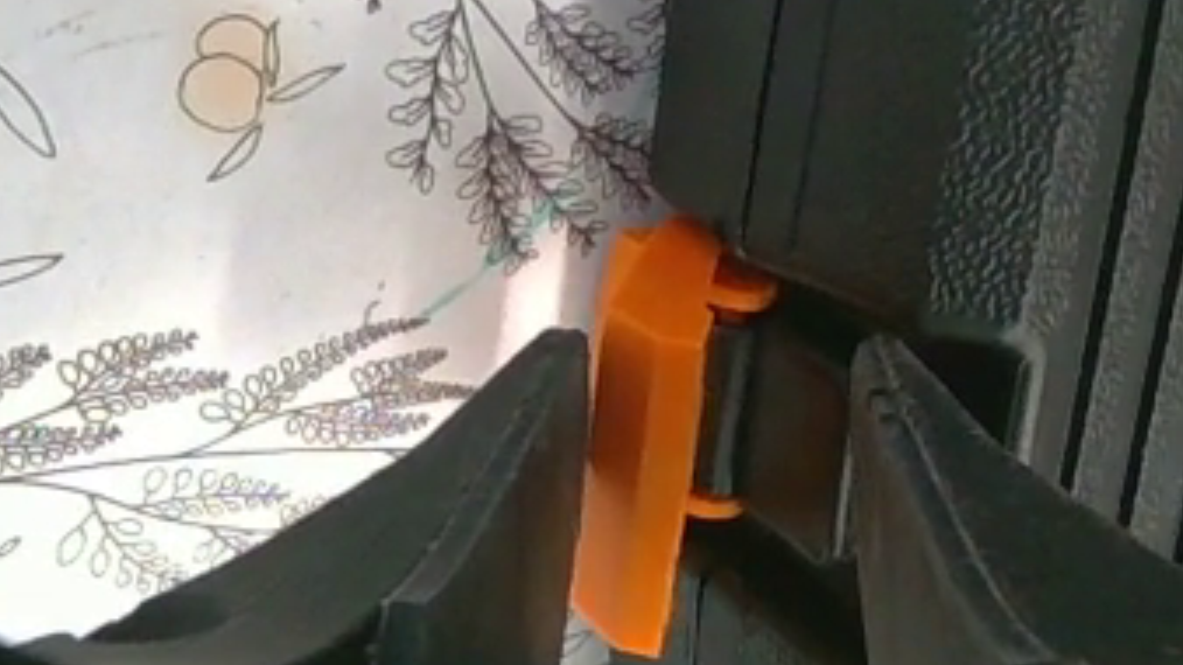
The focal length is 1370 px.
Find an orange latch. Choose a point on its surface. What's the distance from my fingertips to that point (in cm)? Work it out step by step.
Where the fingertips would meet: pixel (709, 360), depth ≈ 14.9 cm
Orange latch: pixel (677, 285), depth ≈ 16.5 cm
Ahead = object depth − fingertip depth = 16.5 − 14.9 = 1.6 cm
Right of the fingertips ≈ -0.4 cm
Down from the fingertips ≈ -0.7 cm
Straight-line distance = √(ahead² + right² + down²) = √(1.6² + (-0.4)² + (-0.7)²) = 1.8 cm
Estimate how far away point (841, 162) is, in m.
0.157
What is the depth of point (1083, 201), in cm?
14.9
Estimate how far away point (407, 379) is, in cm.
17.7
